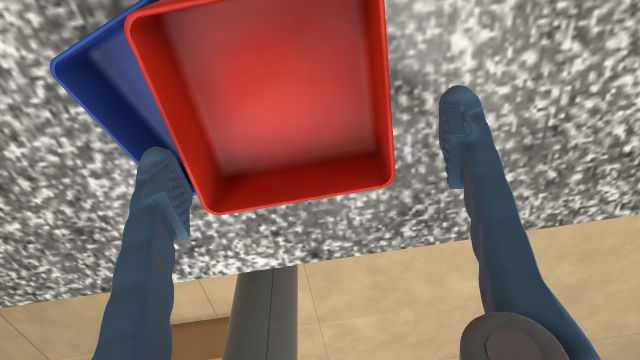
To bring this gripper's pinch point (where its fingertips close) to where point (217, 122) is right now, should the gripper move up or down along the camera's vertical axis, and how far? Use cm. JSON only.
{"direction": "up", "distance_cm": 2.1}

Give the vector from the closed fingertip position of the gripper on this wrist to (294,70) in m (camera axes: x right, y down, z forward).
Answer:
(-0.010, -0.050, 0.043)

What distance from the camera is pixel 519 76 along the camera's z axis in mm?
278

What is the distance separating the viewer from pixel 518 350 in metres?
0.065

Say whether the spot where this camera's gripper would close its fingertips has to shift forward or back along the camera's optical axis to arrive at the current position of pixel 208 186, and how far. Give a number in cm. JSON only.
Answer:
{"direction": "forward", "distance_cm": 5.3}

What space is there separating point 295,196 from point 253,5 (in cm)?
11.2

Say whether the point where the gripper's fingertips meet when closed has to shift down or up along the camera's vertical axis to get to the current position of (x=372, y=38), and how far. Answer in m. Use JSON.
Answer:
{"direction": "up", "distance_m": 0.060}

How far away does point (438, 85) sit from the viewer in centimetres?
27.9

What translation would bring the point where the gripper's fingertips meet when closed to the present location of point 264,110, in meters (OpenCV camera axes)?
(-0.030, -0.028, 0.057)

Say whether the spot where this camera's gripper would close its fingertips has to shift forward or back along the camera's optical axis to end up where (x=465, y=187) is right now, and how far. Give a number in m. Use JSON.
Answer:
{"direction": "back", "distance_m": 0.049}

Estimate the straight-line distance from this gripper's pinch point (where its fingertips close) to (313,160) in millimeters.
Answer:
78

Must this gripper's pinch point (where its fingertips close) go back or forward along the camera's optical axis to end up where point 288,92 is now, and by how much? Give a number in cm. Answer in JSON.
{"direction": "forward", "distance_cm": 5.1}

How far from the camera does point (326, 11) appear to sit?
20.2cm

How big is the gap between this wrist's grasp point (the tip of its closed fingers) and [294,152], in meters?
0.076

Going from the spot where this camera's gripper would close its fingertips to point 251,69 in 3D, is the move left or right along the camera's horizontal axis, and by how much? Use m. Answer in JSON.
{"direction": "left", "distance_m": 0.036}

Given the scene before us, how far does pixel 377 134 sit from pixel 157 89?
13.6 cm

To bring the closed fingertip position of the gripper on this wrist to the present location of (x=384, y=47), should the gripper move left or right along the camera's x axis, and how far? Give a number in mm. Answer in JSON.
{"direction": "right", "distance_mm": 37}

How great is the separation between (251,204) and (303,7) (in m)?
0.119

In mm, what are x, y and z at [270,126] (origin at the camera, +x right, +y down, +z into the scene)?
(-33, -36, 239)

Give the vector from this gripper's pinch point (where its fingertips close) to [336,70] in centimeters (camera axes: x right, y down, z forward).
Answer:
(1.6, -5.0, 4.5)
